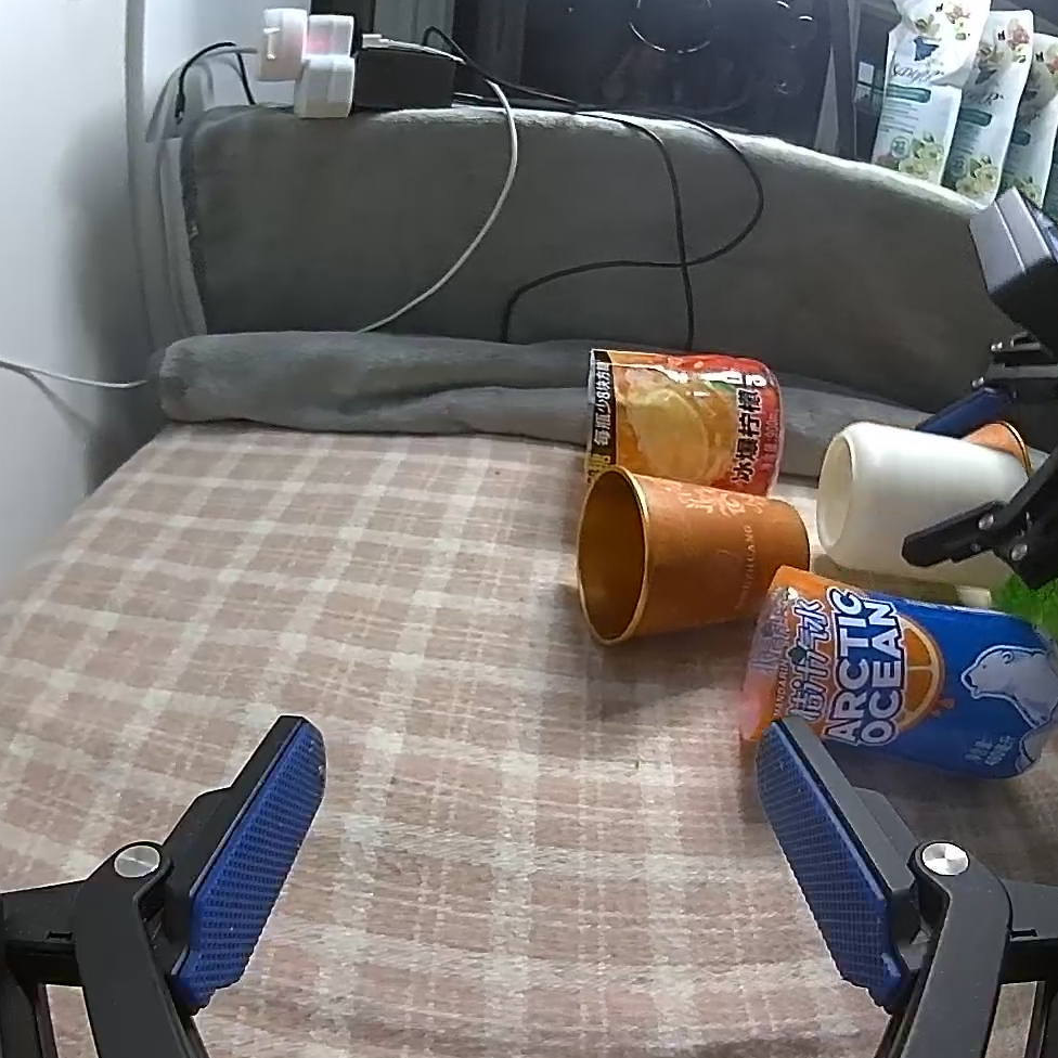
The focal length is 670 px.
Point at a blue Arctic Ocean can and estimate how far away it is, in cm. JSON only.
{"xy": [903, 682], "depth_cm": 19.9}
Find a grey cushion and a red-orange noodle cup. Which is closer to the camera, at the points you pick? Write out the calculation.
Grey cushion: pixel (556, 226), depth ≈ 37.3 cm
Red-orange noodle cup: pixel (683, 422), depth ≈ 31.1 cm
Compare the depths: 31.1 < 37.3
Closer to the camera: red-orange noodle cup
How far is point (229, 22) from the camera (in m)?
0.39
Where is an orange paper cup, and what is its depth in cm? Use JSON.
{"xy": [678, 550], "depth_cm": 24.2}
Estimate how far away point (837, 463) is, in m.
0.30
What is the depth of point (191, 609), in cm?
27.0
